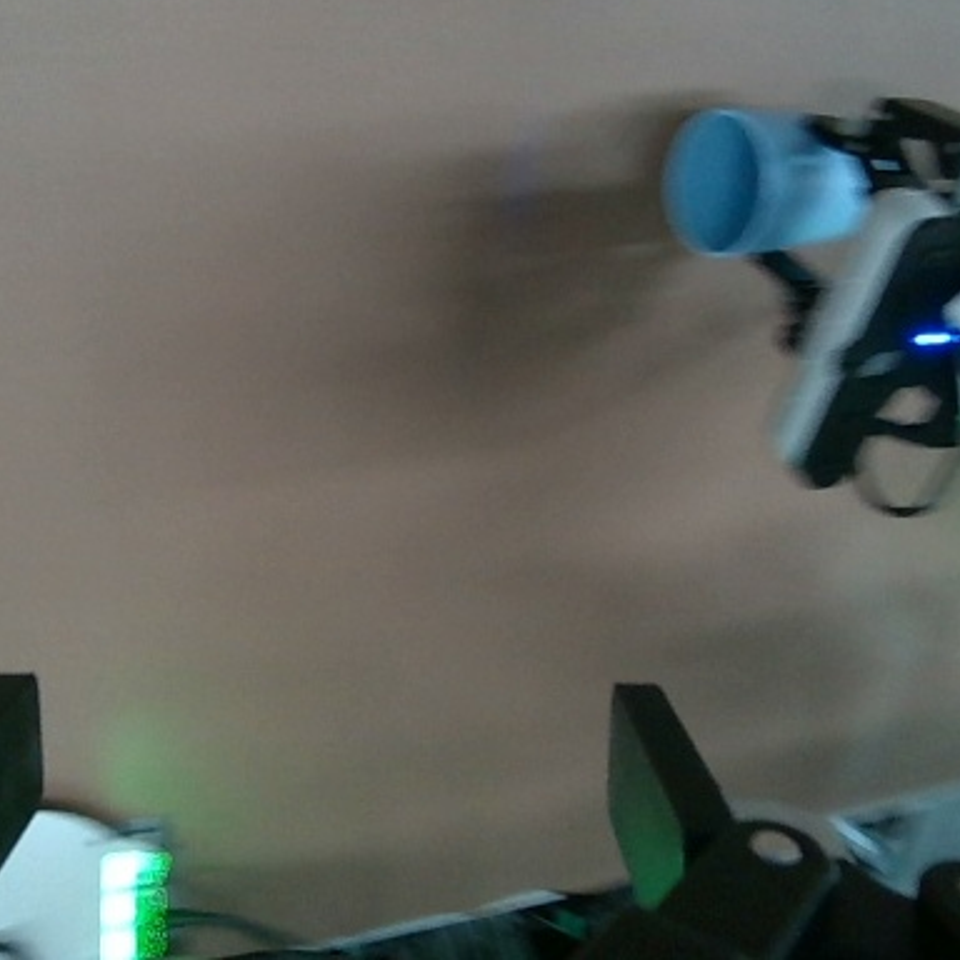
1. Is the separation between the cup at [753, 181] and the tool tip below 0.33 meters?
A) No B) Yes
A) No
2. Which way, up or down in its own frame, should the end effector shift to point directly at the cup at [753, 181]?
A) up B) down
A) up
